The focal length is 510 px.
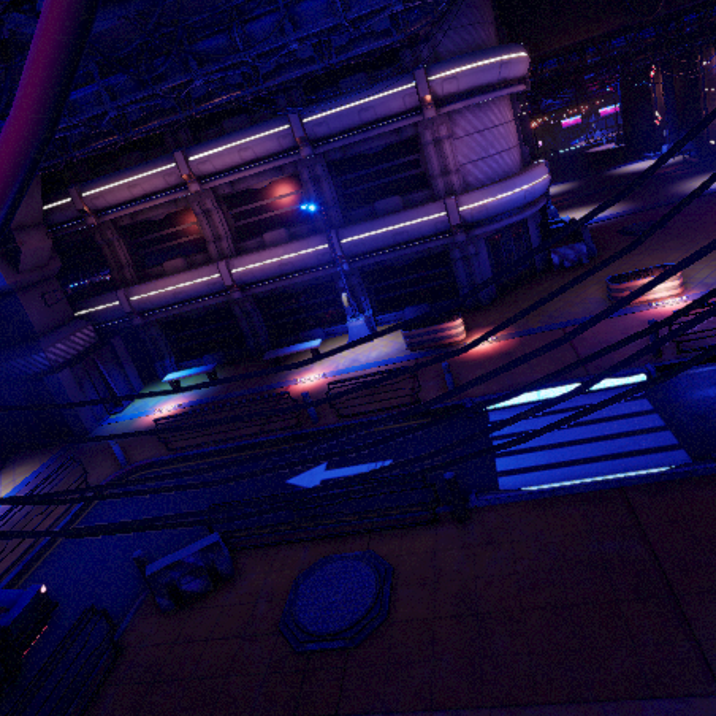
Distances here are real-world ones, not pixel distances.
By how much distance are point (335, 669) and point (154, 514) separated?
8.09 metres

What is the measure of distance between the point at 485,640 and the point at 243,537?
19.9 feet

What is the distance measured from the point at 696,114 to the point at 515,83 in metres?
25.7

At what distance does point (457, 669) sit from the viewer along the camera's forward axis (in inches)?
303

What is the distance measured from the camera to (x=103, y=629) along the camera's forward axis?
36.3ft

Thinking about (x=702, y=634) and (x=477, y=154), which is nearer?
(x=702, y=634)

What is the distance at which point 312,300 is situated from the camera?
2259 cm

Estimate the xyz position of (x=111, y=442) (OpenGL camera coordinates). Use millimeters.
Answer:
(-7970, -2670, -17025)

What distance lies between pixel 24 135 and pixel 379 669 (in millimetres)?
8630

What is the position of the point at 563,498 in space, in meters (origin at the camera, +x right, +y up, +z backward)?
(3.99, -2.67, -9.96)

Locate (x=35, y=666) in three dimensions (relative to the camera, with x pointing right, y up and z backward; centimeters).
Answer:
(-632, -600, -1074)

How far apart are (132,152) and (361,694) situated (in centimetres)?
2095

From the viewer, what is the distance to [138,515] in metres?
14.7

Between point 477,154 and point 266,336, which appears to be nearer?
point 477,154

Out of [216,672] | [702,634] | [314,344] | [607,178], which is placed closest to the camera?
[702,634]

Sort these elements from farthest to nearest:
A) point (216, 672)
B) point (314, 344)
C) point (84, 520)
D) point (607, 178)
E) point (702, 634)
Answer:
point (607, 178)
point (314, 344)
point (84, 520)
point (216, 672)
point (702, 634)

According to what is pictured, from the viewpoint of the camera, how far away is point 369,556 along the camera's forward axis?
1008 cm

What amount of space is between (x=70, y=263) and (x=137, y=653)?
19510 millimetres

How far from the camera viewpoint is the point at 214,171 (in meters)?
20.0

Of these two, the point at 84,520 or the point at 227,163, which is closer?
the point at 84,520

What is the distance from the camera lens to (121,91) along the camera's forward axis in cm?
1236

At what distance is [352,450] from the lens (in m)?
2.78

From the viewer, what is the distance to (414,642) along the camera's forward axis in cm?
829
